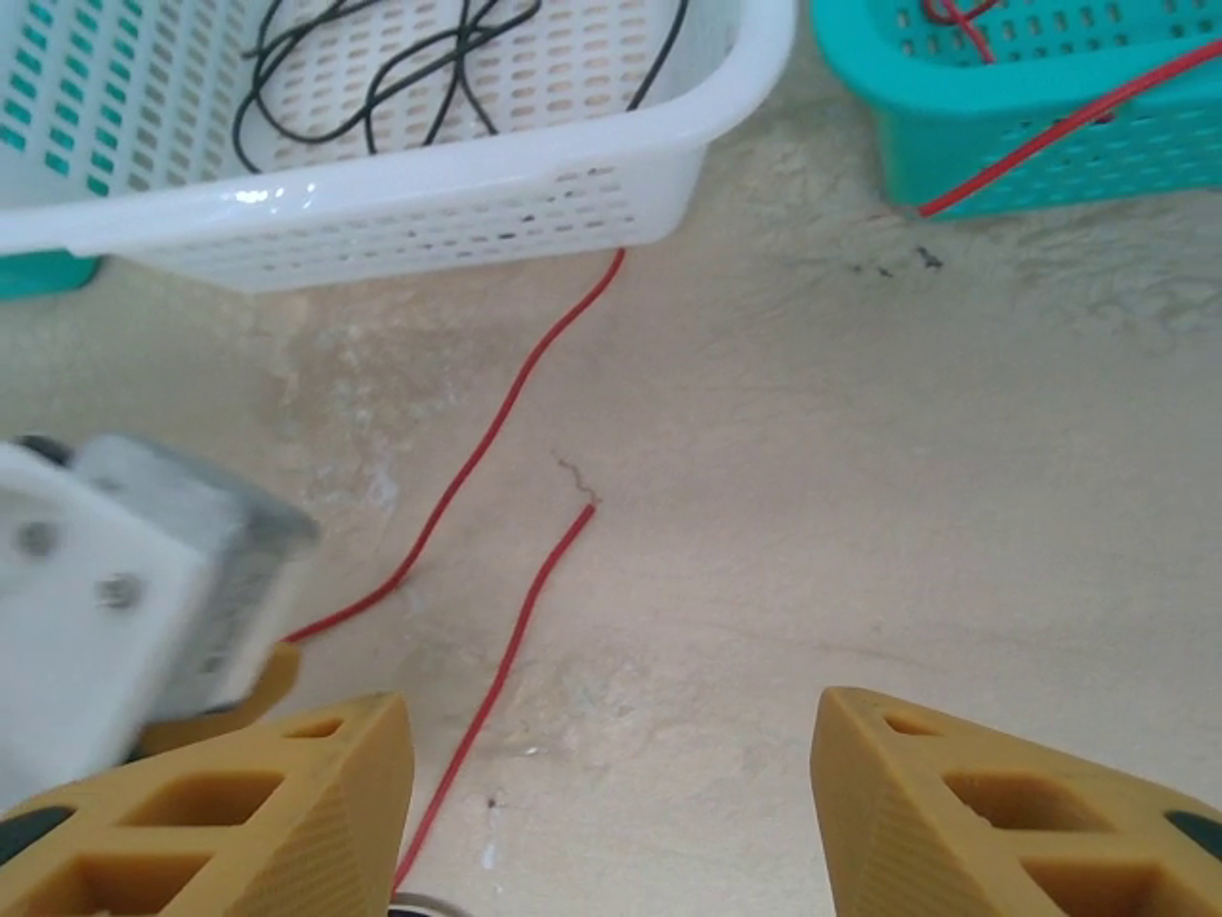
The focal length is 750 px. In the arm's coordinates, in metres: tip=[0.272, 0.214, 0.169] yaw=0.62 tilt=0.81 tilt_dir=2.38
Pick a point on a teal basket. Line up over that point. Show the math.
Teal basket: at (951, 113)
Going straight down, the gripper lands at: (711, 715)
Error right in the image ≈ 0.067 m
Error up in the image ≈ 0.129 m
Image right, in the arm's axes = (cos(yaw), sin(yaw)) = (cos(0.62), sin(0.62)) = (0.814, 0.581)
Image up, in the arm's axes = (-sin(yaw), cos(yaw)) = (-0.581, 0.814)
Move = error right × image right + error up × image up = 0.067 × (0.814, 0.581) + 0.129 × (-0.581, 0.814) = (-0.020, 0.144) m
Goal = tip + move = (0.272, 0.214) + (-0.020, 0.144) = (0.252, 0.358) m
Length of the move = √((-0.020)² + 0.144²) = 0.145 m
Lined up before moving (within 0.02 m)? 0.145 ≥ 0.02, so no
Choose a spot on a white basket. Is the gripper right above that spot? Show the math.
White basket: at (138, 81)
Going straight down, the gripper lands at: (711, 715)
Error right in the image ≈ -0.209 m
Error up in the image ≈ 0.233 m
Image right, in the arm's axes = (cos(yaw), sin(yaw)) = (cos(0.62), sin(0.62)) = (0.814, 0.581)
Image up, in the arm's axes = (-sin(yaw), cos(yaw)) = (-0.581, 0.814)
Move = error right × image right + error up × image up = -0.209 × (0.814, 0.581) + 0.233 × (-0.581, 0.814) = (-0.305, 0.068) m
Goal = tip + move = (0.272, 0.214) + (-0.305, 0.068) = (-0.033, 0.282) m
Length of the move = √((-0.305)² + 0.068²) = 0.312 m
Lined up (within 0.02 m)? 0.312 ≥ 0.02, so no
